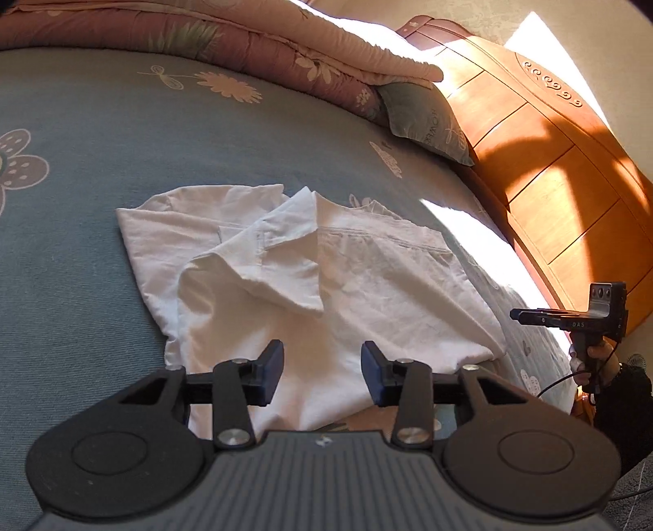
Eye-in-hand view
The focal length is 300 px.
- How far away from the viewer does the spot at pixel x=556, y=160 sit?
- Approx. 77.4 centimeters.
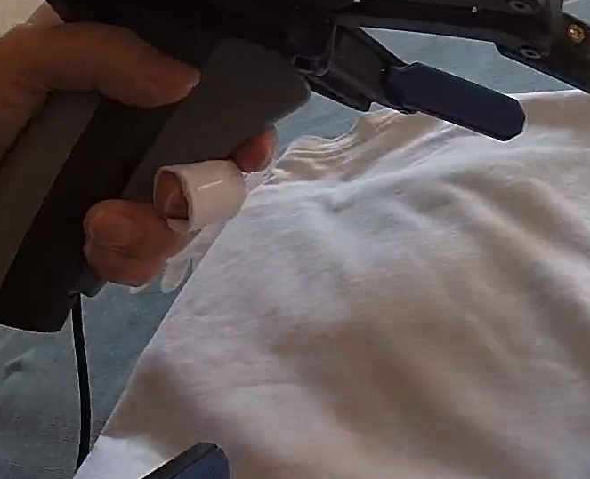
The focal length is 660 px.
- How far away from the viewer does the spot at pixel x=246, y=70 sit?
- Approx. 16.9 centimeters.
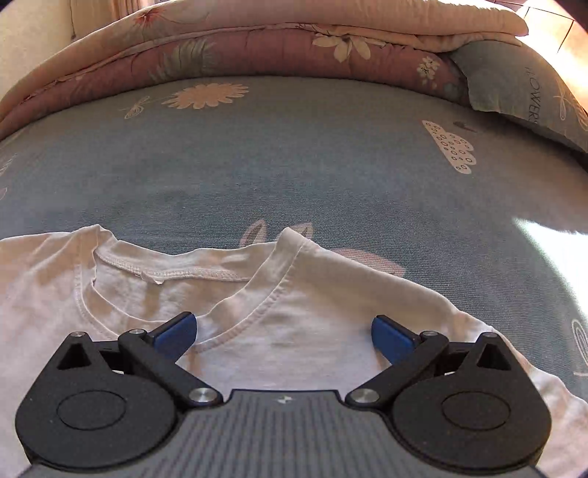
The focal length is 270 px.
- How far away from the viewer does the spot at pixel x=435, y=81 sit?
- Approx. 41.7 centimeters.
